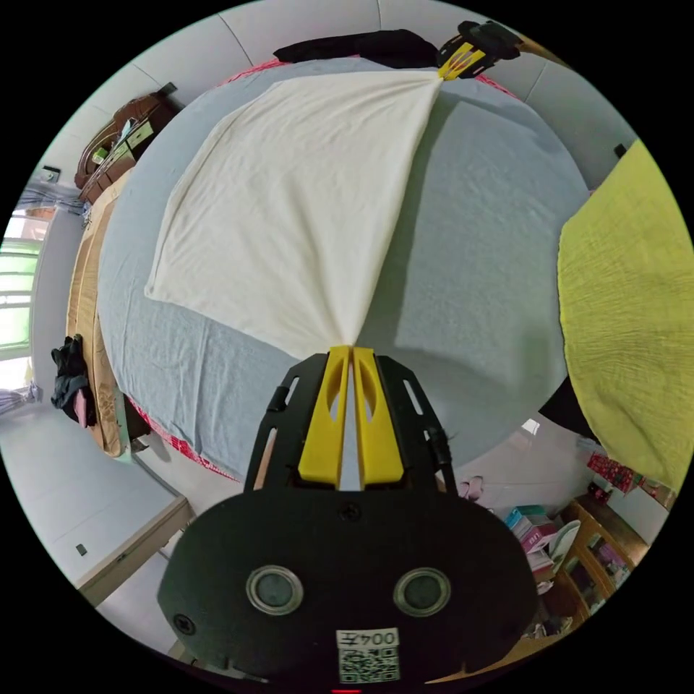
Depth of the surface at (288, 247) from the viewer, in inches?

9.3

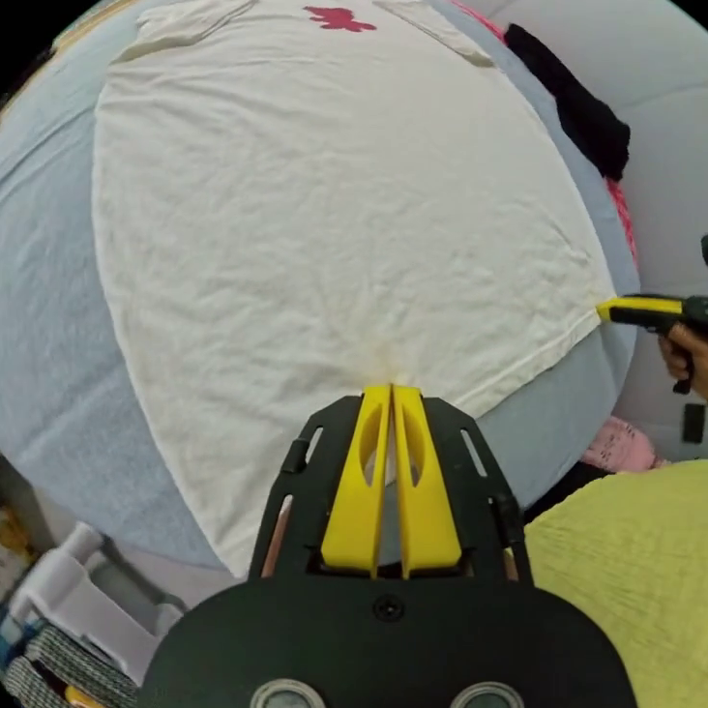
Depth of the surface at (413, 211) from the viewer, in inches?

8.4

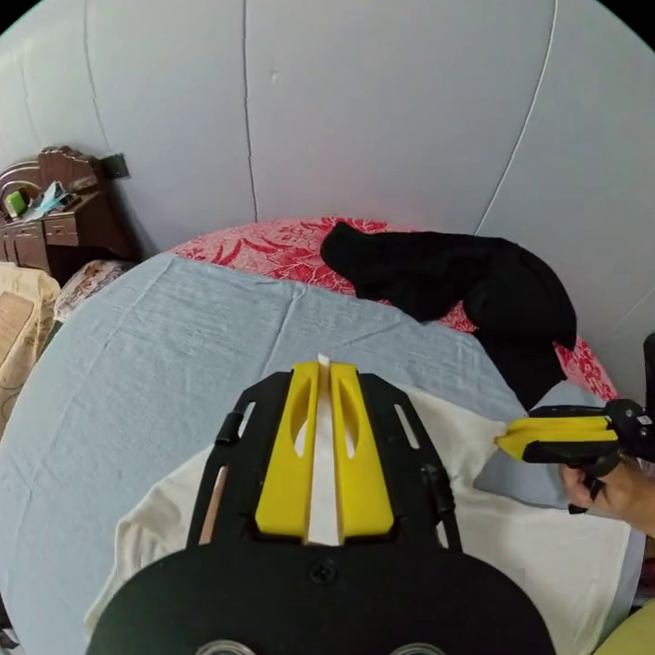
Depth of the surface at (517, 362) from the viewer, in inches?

16.0

